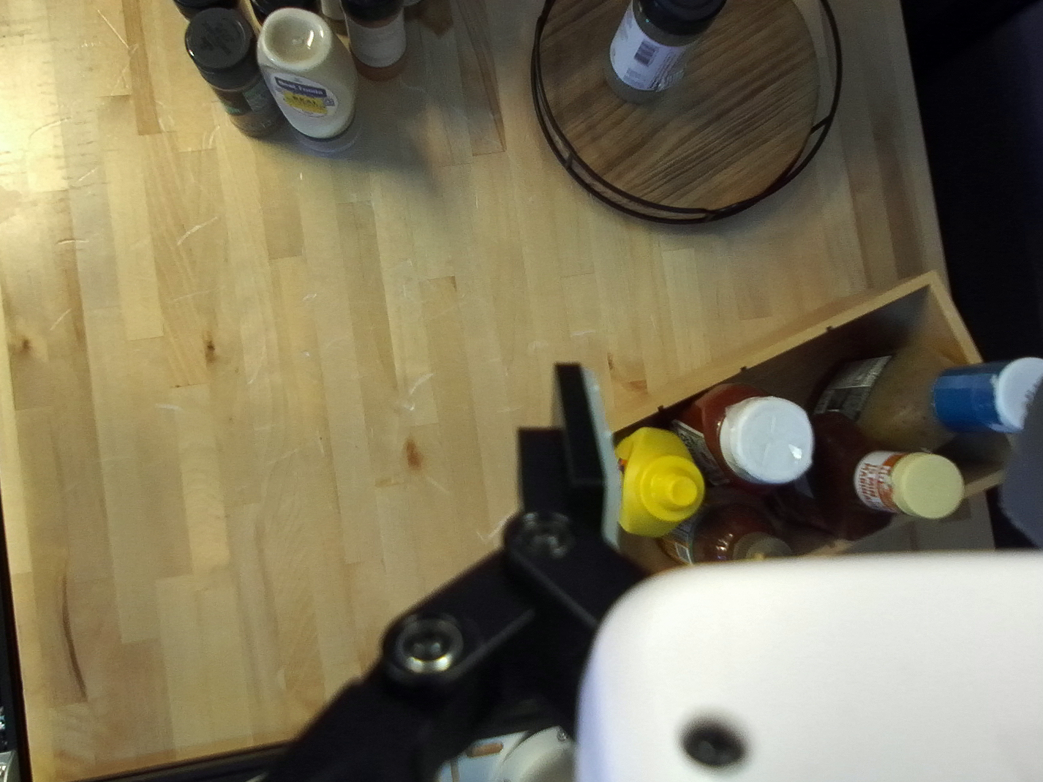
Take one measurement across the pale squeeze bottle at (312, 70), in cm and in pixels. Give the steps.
Physical size ≈ 5.9 cm
Edges: (271, 92), (349, 51)
Apparent size = √((349 - 271)² + (92 - 51)²) = 88 px
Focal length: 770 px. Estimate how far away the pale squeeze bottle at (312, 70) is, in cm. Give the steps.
Distance = focal length × physical size / apparent size = 770 × 5.9 / 88 = 51.6 cm
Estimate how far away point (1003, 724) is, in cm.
6.7
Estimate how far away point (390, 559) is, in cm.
58.9
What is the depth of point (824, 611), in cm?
8.5
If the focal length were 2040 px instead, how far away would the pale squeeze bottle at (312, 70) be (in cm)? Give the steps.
Distance = focal length × physical size / apparent size = 2040 × 5.9 / 88 = 136.8 cm
